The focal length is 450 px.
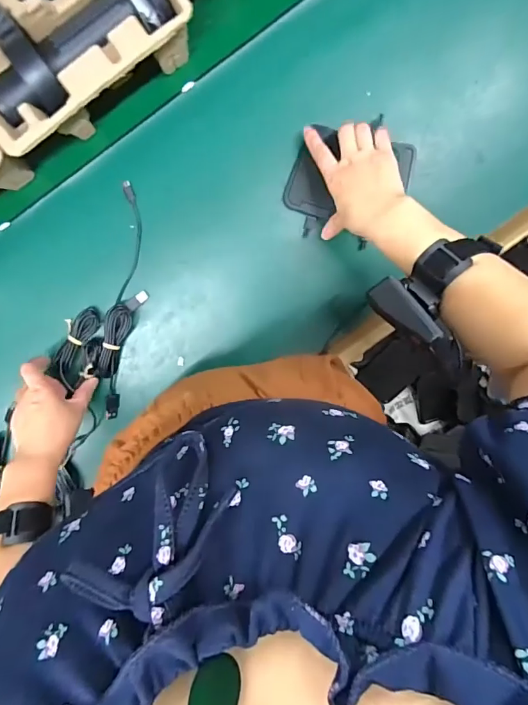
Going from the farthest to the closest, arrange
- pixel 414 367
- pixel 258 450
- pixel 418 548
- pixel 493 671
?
pixel 414 367
pixel 258 450
pixel 418 548
pixel 493 671

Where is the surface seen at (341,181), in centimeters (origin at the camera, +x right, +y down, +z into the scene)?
(7.9, -17.6, 45.7)

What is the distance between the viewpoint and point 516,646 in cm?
15.1

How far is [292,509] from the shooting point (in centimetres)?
20.5

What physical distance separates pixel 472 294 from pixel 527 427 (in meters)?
0.169

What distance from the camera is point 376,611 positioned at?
6.81 inches

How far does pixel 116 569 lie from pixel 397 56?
588mm

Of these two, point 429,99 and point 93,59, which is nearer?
point 93,59

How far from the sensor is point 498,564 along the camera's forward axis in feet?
0.559

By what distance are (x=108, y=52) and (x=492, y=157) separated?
45.1 cm

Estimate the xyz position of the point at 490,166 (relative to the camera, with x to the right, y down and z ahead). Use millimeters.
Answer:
(276, -229, 550)

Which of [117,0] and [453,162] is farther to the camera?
[453,162]

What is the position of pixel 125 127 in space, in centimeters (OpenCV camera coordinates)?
(-16.8, -27.3, 52.1)

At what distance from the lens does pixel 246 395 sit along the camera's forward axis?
41.5 centimetres

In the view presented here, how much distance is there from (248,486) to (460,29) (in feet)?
1.885

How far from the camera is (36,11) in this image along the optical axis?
0.402 metres

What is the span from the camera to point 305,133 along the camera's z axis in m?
0.494

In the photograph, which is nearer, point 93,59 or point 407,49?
point 93,59

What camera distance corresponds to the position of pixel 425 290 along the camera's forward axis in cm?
39.7

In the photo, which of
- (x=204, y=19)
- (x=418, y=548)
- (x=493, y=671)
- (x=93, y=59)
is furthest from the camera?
(x=204, y=19)

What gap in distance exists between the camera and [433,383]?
0.752m

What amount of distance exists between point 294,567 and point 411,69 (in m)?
0.556

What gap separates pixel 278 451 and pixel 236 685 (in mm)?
91
